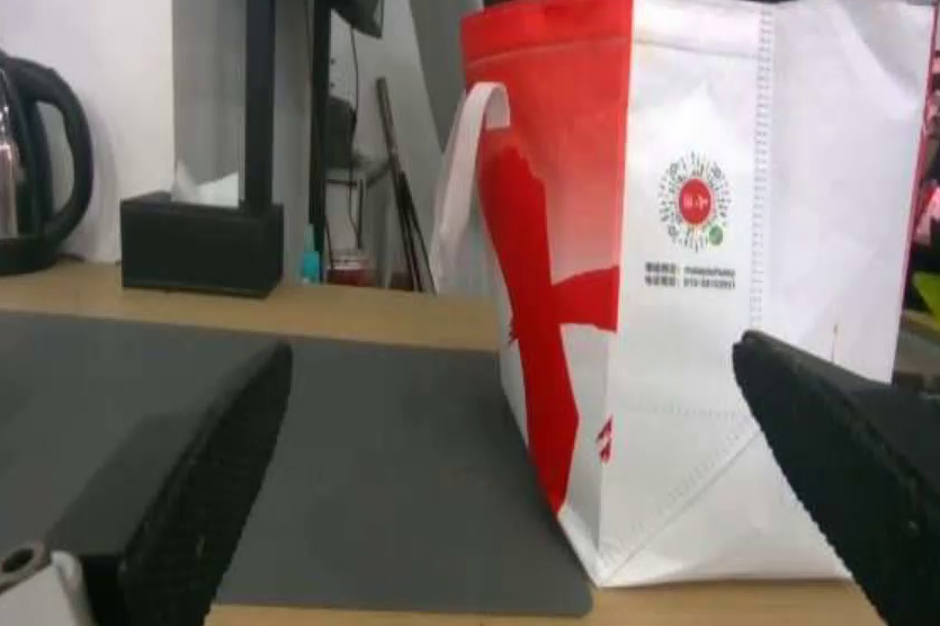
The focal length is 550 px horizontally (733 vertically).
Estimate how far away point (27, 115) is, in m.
0.772
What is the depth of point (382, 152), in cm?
301.4
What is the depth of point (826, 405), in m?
0.093
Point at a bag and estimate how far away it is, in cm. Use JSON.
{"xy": [692, 170], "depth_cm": 32.6}
